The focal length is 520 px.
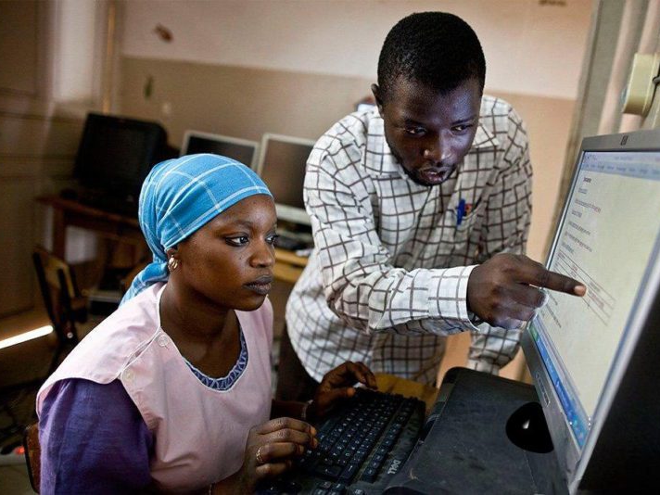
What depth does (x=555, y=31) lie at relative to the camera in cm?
243

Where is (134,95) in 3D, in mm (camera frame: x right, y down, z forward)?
(-1354, -1060, 3662)

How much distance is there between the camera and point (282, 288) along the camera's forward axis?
3140 mm

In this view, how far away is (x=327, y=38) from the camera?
2929 millimetres

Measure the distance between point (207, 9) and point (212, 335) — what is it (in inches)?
115

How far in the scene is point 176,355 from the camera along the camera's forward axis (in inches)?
31.2

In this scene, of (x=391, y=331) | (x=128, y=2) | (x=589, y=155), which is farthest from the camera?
(x=128, y=2)

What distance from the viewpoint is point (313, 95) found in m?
3.06

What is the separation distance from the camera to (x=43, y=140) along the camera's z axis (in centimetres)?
327

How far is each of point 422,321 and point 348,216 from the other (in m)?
0.27

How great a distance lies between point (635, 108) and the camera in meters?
0.95

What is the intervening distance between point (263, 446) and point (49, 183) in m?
3.28

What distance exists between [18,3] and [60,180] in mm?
1061

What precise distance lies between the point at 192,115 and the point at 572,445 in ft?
11.1

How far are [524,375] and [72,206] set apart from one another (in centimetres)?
258

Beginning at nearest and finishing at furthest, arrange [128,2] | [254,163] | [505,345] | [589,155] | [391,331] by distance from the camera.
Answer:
1. [589,155]
2. [391,331]
3. [505,345]
4. [254,163]
5. [128,2]

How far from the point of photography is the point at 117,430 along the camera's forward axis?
0.70 m

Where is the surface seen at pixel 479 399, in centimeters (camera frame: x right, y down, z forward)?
(23, 23, 79)

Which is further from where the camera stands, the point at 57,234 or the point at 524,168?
the point at 57,234

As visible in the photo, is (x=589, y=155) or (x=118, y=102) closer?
(x=589, y=155)

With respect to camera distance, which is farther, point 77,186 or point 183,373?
point 77,186

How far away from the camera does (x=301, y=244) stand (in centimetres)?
263

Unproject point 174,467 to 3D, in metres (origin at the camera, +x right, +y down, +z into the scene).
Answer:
(-0.23, 0.32, 0.77)
